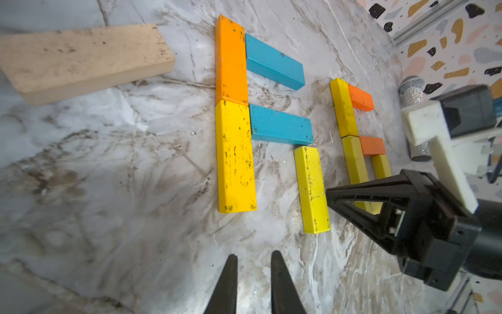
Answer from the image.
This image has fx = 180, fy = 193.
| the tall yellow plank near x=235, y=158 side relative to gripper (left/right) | left |
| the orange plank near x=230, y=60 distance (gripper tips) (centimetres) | 16 |
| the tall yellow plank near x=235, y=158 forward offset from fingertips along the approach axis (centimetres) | 7 |
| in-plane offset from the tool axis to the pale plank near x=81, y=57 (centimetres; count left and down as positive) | (+10, -9) |
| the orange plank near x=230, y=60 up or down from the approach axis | up |
